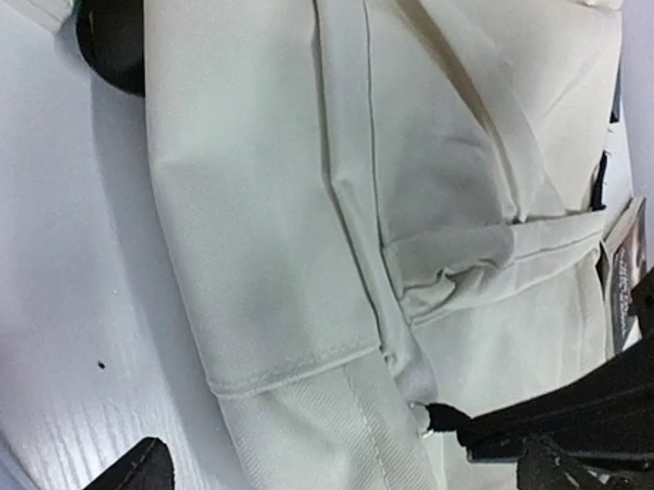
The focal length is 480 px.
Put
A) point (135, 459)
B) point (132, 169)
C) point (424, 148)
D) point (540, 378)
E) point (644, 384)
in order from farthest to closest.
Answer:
point (540, 378)
point (424, 148)
point (132, 169)
point (644, 384)
point (135, 459)

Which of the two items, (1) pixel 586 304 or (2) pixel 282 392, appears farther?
(1) pixel 586 304

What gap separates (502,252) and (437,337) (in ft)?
0.178

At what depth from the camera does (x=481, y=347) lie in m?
0.248

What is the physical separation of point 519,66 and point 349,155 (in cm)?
12.2

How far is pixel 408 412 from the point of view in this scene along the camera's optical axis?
0.479 ft

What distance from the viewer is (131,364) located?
148mm

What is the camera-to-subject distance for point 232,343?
12.5 cm

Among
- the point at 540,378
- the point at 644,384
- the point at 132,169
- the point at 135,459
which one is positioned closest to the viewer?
the point at 135,459

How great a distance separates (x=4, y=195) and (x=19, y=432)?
7.2 cm

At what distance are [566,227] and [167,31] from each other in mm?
272

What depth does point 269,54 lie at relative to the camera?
0.450 feet

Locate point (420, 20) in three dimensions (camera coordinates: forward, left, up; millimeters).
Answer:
(177, -37, 90)

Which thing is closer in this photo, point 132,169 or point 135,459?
point 135,459

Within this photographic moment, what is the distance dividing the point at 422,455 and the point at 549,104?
19.4 cm

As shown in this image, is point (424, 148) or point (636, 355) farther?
point (424, 148)

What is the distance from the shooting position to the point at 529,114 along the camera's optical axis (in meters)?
0.229

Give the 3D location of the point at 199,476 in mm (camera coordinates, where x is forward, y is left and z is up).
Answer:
(162, 48, -86)

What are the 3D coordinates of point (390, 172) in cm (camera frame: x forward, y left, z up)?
(17.9, -2.4, 2.7)

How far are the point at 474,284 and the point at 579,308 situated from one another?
0.181m

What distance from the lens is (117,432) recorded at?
0.468 ft

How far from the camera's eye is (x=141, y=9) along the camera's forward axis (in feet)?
0.410

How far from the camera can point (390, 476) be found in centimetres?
14.0
